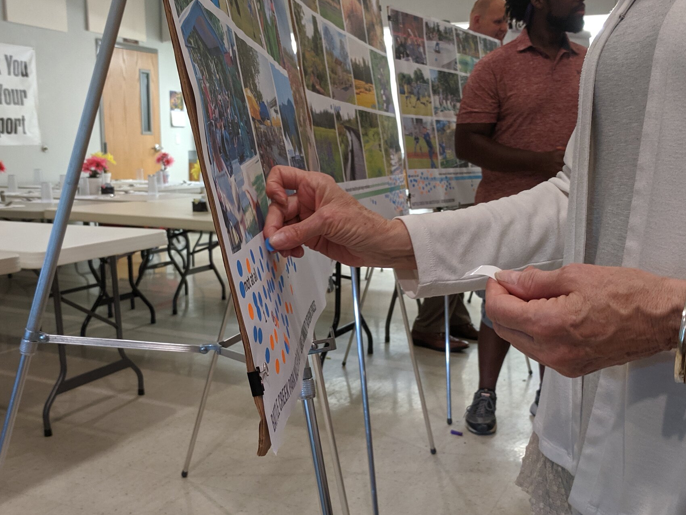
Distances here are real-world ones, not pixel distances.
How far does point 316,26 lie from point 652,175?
1.17 meters

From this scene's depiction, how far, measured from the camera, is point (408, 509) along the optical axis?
215 cm

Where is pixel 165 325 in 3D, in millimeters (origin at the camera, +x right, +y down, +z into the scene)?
(-1178, 455, 4289)

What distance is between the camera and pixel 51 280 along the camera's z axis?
1.07 meters

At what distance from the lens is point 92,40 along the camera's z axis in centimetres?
859

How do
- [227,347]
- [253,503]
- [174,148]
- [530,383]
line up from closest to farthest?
[227,347] → [253,503] → [530,383] → [174,148]

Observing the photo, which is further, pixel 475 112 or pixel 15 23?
pixel 15 23

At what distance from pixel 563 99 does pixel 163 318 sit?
3061mm

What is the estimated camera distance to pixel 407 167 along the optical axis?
2.95 m

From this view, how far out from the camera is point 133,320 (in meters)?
4.42

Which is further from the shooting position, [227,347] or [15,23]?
[15,23]

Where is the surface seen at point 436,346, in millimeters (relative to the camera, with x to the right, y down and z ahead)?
(551, 527, 3826)

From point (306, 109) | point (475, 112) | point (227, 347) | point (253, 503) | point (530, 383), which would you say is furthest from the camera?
point (530, 383)

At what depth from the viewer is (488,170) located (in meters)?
2.67

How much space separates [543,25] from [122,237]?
1904mm

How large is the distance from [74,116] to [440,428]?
7299 mm

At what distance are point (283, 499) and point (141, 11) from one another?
8.73 meters

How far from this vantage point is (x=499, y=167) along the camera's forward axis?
2523 millimetres

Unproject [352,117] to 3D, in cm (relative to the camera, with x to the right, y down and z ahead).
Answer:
(3, -40, 191)

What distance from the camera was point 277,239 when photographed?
2.80 feet

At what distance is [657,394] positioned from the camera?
73 cm

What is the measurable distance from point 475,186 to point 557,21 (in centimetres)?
119

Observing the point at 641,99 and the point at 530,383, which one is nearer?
the point at 641,99
